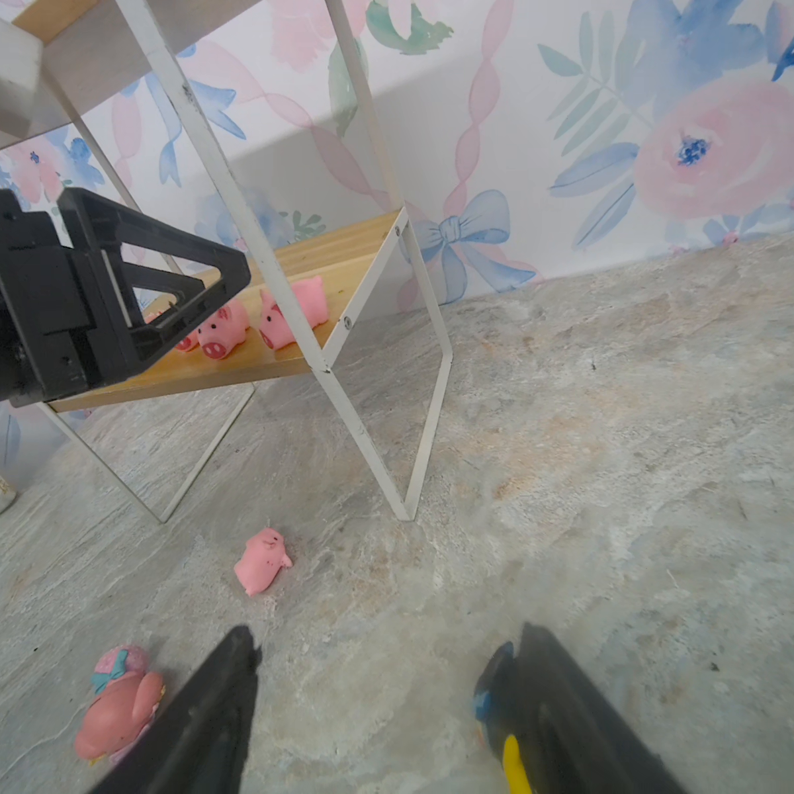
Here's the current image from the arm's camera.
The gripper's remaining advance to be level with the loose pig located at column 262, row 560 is 19.7 cm.
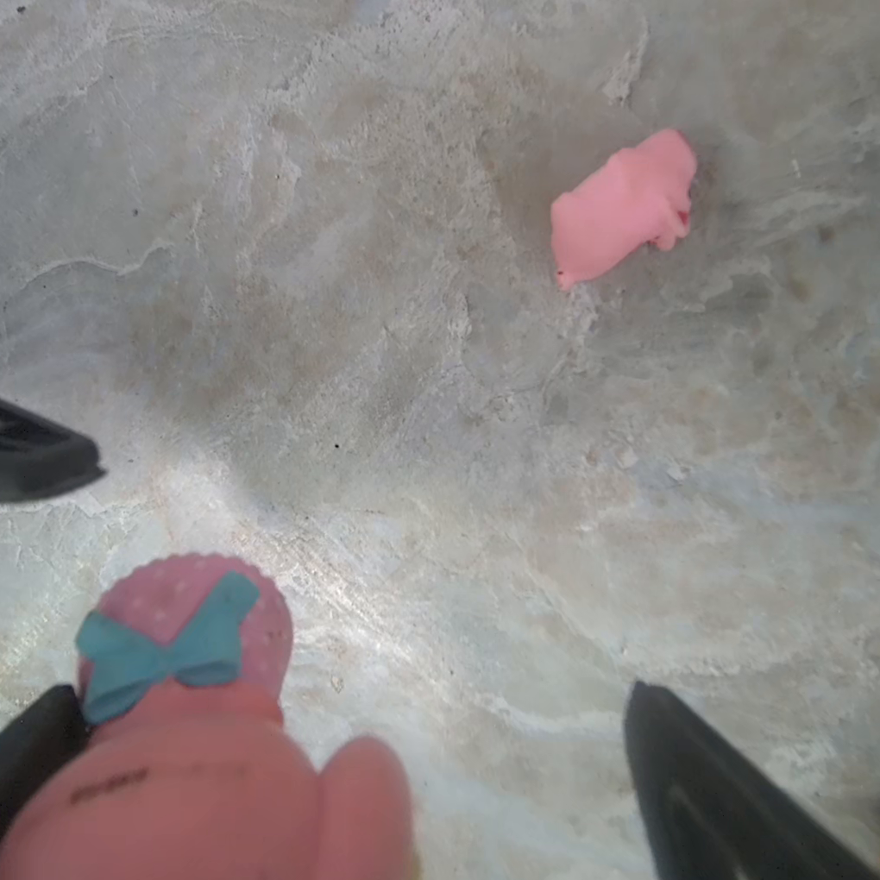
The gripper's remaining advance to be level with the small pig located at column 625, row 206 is 11.2 cm.
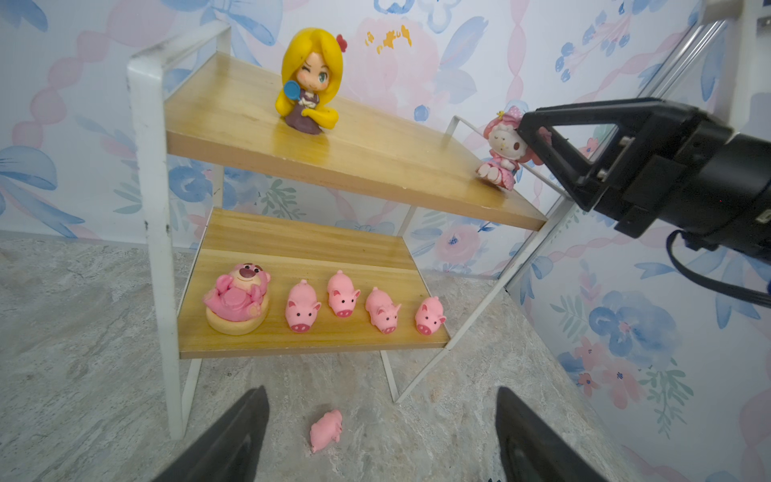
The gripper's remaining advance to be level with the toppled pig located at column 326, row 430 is 14.1 cm.
